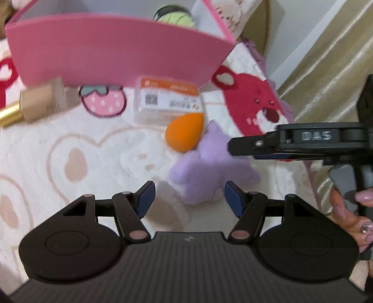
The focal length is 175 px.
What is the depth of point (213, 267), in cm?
4.6
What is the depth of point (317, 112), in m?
0.543
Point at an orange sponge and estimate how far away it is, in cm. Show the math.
Position in the image: (183, 133)
Opposite edges: (184, 114), (184, 153)
Apparent span = 153 - 114 = 39 px
True span: about 4.6 cm
Distance = focal length * true span / apparent span = 175 * 4.6 / 39 = 20.6 cm
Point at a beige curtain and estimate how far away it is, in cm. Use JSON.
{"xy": [326, 58], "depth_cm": 42.6}
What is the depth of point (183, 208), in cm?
19.1
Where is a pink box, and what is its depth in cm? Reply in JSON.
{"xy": [116, 51], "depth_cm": 16.0}
